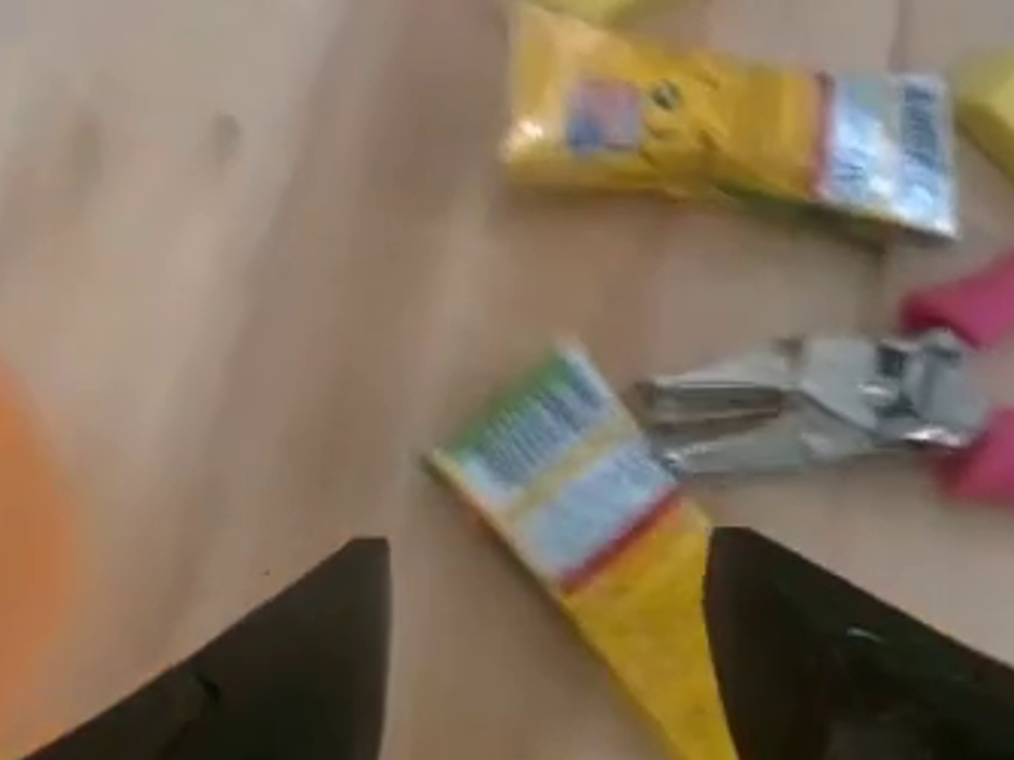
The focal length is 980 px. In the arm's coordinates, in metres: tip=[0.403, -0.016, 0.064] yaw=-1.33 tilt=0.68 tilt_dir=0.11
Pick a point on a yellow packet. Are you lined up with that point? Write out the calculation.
Yellow packet: pixel (606, 552)
Going straight down, the gripper lands at: (483, 635)
Error right in the image ≈ 0.019 m
Error up in the image ≈ 0.013 m
Image right, in the arm's axes = (cos(yaw), sin(yaw)) = (cos(-1.33), sin(-1.33)) = (0.238, -0.971)
Image up, in the arm's axes = (-sin(yaw), cos(yaw)) = (0.971, 0.238)
Move = error right × image right + error up × image up = 0.019 × (0.238, -0.971) + 0.013 × (0.971, 0.238) = (0.017, -0.015) m
Goal = tip + move = (0.403, -0.016) + (0.017, -0.015) = (0.420, -0.031) m
Distance to move = √(0.017² + (-0.015)²) = 0.023 m
Lined up (within 0.02 m)? 0.023 ≥ 0.02, so no
